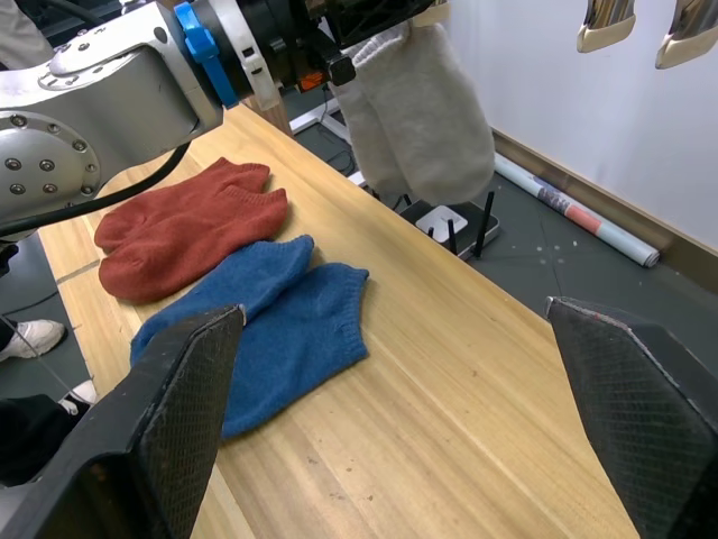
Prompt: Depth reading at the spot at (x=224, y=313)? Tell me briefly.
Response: Roughly 3.8 inches.

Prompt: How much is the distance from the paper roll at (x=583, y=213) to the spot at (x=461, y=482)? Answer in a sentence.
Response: My estimate is 40.5 inches.

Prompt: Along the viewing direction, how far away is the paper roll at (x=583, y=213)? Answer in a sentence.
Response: The depth is 43.9 inches.

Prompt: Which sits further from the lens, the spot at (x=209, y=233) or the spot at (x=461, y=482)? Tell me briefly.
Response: The spot at (x=209, y=233), I'd say.

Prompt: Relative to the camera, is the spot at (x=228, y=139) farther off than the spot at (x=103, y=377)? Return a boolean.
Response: true

